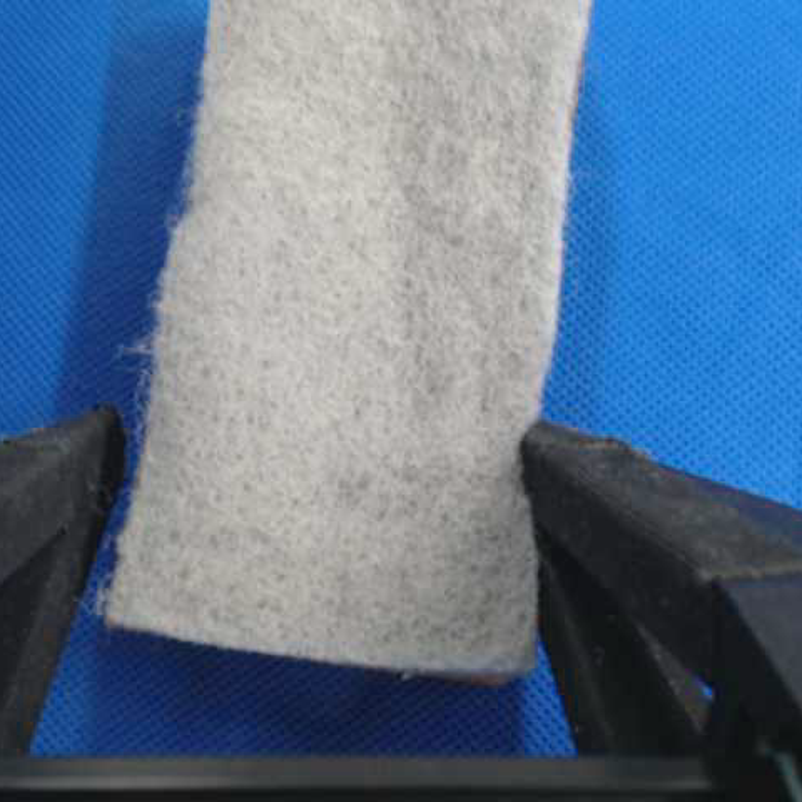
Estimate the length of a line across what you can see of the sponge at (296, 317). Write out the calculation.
Actual size: about 4.6 cm
Opposite edges: (158, 306), (552, 340)
Size in the image = sqrt((552 - 158)^2 + (340 - 306)^2) = 395 px
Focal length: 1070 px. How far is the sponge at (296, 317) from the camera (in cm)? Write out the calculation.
Distance from the camera = focal length * actual size / size in the image = 1070 * 4.6 / 395 = 12.5 cm
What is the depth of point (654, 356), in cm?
15.2
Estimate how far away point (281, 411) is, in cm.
12.1
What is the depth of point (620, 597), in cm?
11.2
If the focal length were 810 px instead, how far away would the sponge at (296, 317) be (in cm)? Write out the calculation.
Distance from the camera = focal length * actual size / size in the image = 810 * 4.6 / 395 = 9.4 cm
